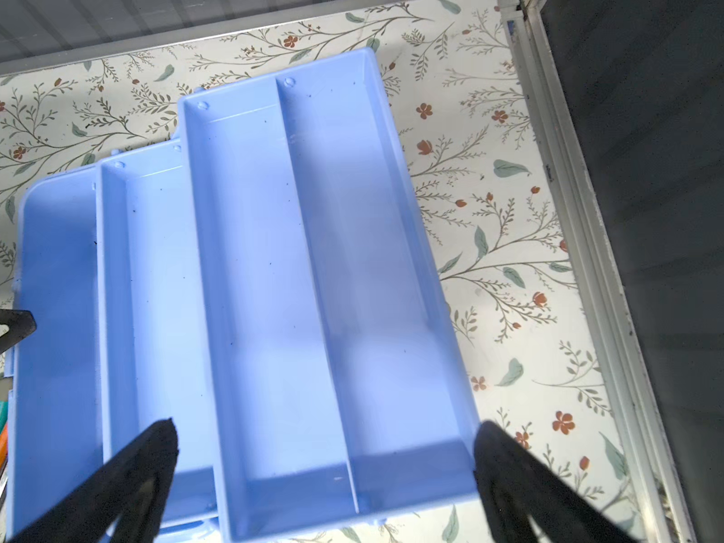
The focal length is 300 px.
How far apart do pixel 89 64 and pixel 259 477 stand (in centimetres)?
47.4

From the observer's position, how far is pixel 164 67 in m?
0.33

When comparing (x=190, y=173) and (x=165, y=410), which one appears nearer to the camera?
(x=190, y=173)

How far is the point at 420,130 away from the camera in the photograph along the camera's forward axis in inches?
12.54

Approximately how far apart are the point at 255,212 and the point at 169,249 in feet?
0.28

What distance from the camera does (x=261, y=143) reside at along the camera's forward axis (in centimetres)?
19.3

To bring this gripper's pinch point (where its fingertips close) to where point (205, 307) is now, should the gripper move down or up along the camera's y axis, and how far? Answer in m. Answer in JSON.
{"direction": "up", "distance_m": 0.031}

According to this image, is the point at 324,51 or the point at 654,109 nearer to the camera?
the point at 654,109

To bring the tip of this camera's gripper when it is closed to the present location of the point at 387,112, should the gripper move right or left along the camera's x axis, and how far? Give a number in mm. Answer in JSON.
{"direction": "right", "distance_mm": 26}

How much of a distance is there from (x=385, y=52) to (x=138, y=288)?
1.087 ft

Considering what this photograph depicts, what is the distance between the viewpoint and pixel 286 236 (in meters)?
0.18

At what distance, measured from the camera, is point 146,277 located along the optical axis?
20.8 cm

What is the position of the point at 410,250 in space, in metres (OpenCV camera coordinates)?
(0.026, -0.012, 0.179)

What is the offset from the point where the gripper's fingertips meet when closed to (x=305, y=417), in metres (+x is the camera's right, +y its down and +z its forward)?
(-0.018, 0.024, 0.067)

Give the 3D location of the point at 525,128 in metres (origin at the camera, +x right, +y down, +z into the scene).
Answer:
(0.158, -0.133, 0.320)

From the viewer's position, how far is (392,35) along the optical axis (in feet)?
1.12

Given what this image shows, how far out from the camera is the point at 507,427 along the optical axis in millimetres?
267

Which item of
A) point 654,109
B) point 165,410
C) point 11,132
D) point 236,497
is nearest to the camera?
point 236,497

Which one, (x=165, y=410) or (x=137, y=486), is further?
(x=165, y=410)

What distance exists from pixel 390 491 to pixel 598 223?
1.113 feet

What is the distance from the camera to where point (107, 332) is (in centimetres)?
18.1

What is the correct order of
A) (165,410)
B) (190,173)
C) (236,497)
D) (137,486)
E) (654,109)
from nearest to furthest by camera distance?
(137,486)
(236,497)
(190,173)
(165,410)
(654,109)

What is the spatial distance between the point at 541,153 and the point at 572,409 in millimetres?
227

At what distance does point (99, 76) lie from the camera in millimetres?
326

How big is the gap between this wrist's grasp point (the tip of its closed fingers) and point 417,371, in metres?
0.09

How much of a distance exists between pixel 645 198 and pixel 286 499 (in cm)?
36.7

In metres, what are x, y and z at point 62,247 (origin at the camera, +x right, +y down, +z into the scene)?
(-0.285, -0.021, 0.254)
